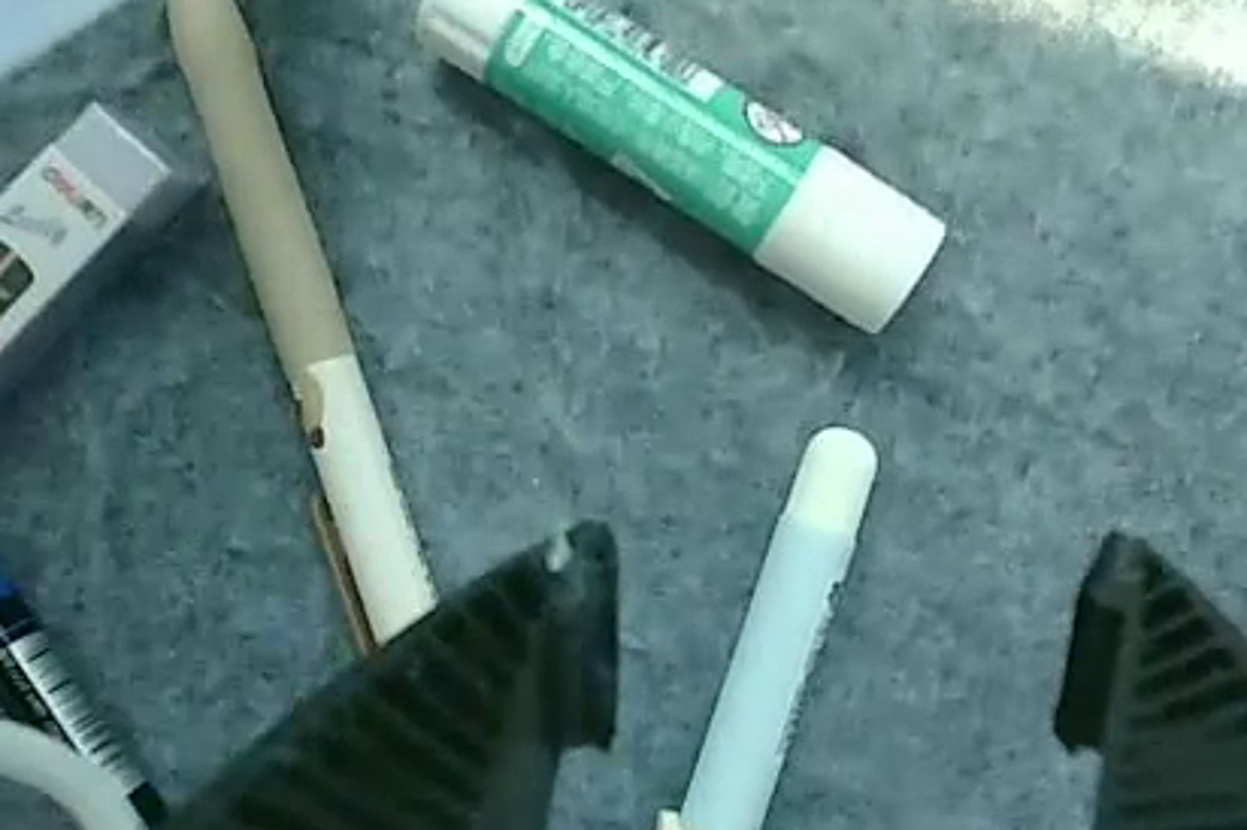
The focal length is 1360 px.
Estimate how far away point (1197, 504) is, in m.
0.208
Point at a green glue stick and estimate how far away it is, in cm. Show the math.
Pixel: (782, 195)
Opposite edges: (642, 181), (712, 74)
Size in the image = √((712 − 642)² + (181 − 74)²) = 128 px
Real size ≈ 1.8 cm
Depth = focal length × real size / size in the image = 1360 × 1.8 / 128 = 19.1 cm
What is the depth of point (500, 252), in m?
0.209
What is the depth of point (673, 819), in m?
0.201
